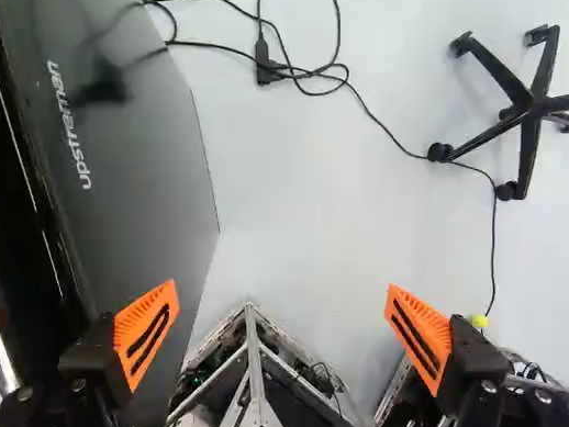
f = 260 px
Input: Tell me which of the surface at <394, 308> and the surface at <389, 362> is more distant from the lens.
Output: the surface at <389, 362>
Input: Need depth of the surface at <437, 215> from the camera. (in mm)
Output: approximately 1079 millimetres
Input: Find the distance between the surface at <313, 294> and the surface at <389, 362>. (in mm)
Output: approximately 511 millimetres
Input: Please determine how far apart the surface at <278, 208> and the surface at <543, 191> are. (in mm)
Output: approximately 1195 millimetres
